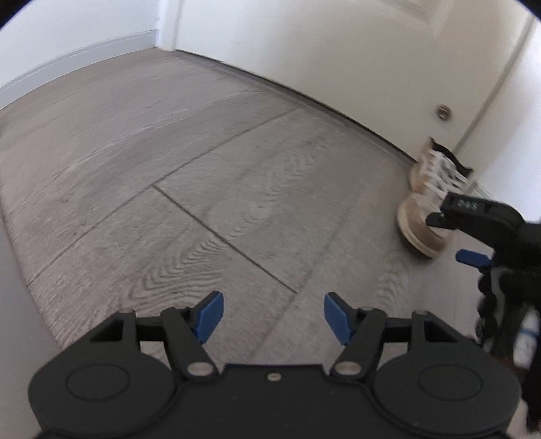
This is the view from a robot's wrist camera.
Which sits further from the lens, the spot at <322, 233> or the spot at <296, 46>?
Answer: spot at <296, 46>
Would you say the spot at <429, 319> sits under 33 millimetres away from the camera? (Y/N)
Answer: N
Depth order question: does the spot at <267, 31> come after the spot at <226, 182> going away from the camera? (Y/N)
Answer: Y
